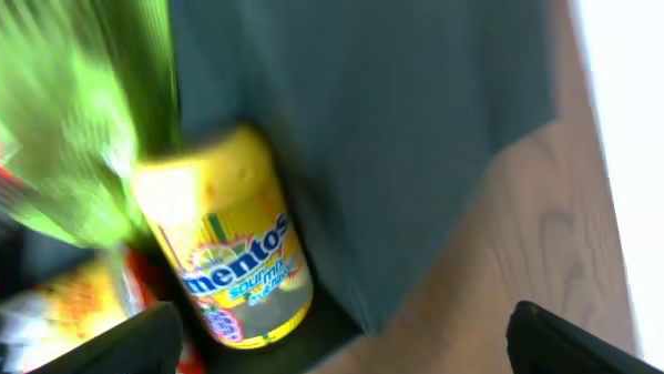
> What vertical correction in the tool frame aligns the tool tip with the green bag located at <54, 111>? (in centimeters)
Up by 5 cm
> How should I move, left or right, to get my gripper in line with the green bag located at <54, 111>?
Left
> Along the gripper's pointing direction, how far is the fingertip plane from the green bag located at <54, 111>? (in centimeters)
5 cm
